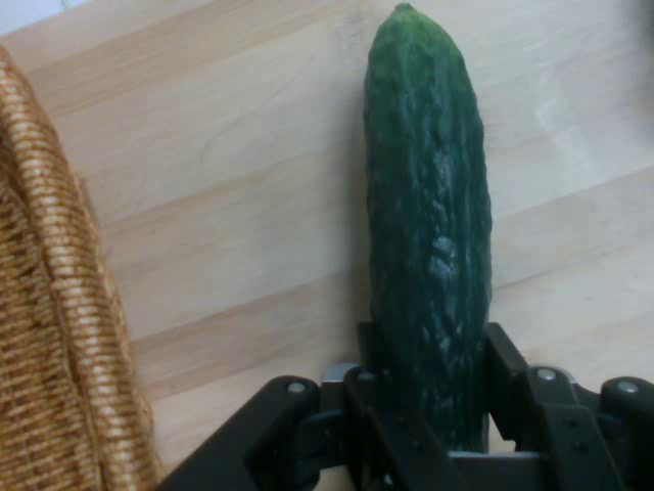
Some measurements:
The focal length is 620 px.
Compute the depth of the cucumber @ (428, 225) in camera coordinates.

15.9 cm

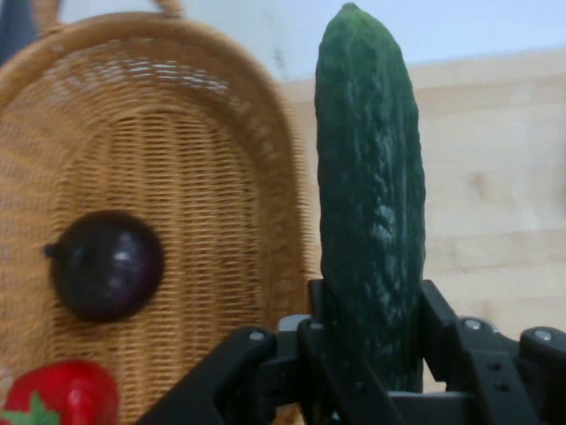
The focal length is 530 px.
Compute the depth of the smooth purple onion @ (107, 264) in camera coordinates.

35.5 cm

